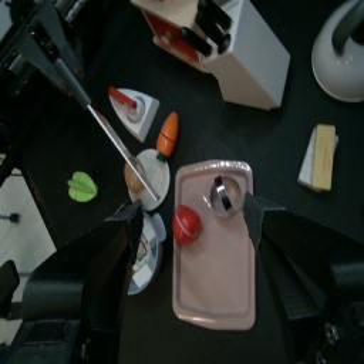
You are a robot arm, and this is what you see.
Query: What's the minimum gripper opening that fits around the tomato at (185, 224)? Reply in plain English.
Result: To fit around the tomato at (185, 224), the fingers should spread 2.0 inches.
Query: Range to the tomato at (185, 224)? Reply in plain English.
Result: The estimated depth of the tomato at (185, 224) from the camera is 15.4 inches.
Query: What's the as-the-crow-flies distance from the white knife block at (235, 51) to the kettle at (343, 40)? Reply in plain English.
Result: The distance from the white knife block at (235, 51) to the kettle at (343, 40) is 6.0 inches.
